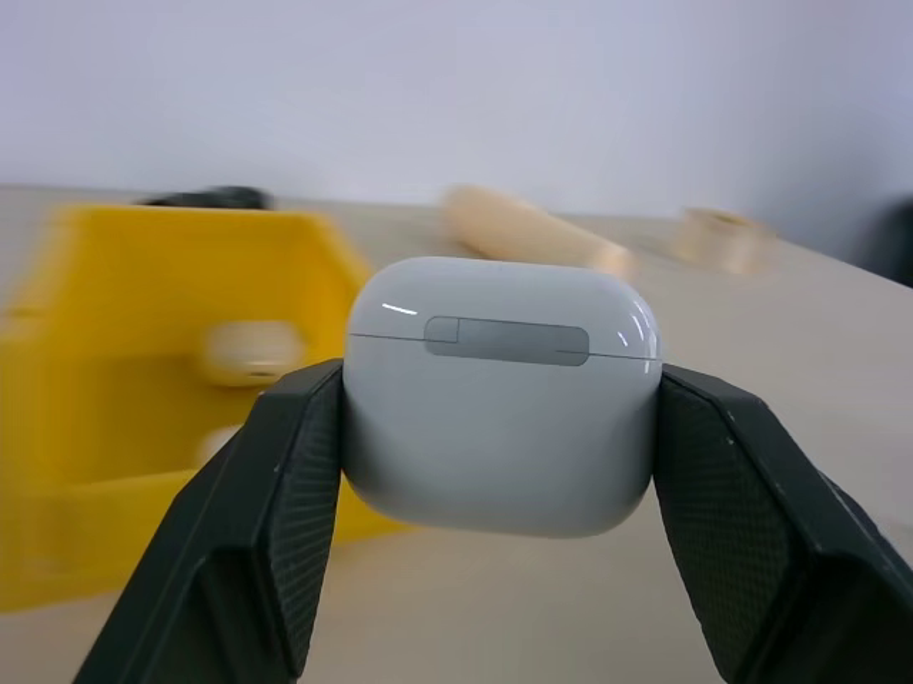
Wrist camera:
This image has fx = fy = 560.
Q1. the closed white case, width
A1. Roughly 50 millimeters

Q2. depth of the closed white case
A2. Roughly 87 millimeters

